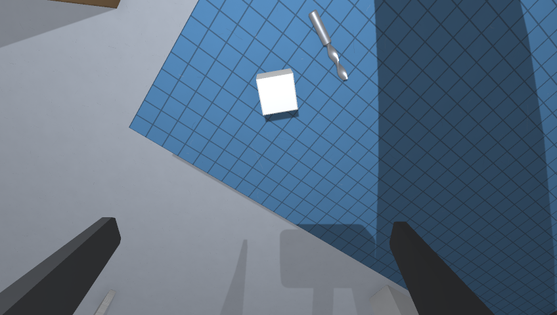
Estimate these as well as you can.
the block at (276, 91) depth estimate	376 mm
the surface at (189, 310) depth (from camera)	1632 mm
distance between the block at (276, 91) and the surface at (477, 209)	472 mm
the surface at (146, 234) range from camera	1372 mm
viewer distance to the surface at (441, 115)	454 mm
